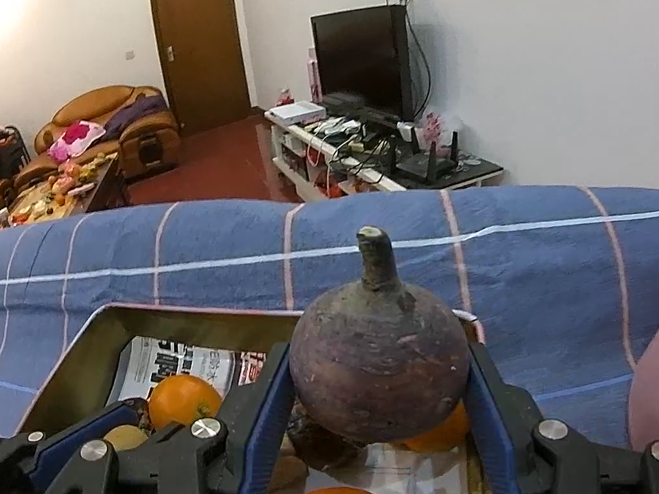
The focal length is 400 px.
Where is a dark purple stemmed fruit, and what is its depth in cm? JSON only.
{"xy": [376, 351], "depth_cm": 9.1}
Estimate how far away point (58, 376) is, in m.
0.142
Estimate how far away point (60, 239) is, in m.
0.235
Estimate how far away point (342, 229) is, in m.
0.213
